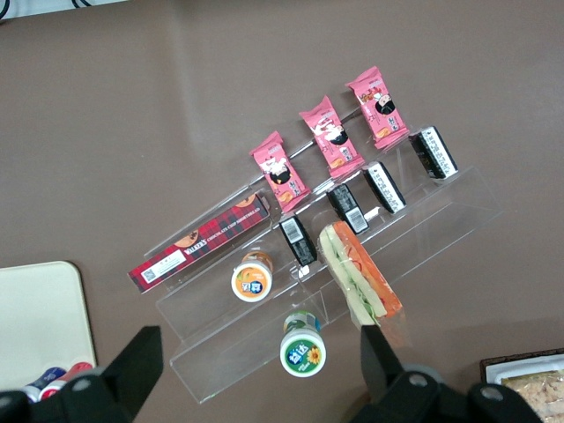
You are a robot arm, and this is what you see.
Tell me whether the jaws would still fall short of the sandwich @ (360,272) once pushed 52 centimeters along their axis. Answer in JSON.
Answer: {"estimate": false}
is the sandwich @ (360,272) left of the jaws
Answer in JSON.
Answer: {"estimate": false}
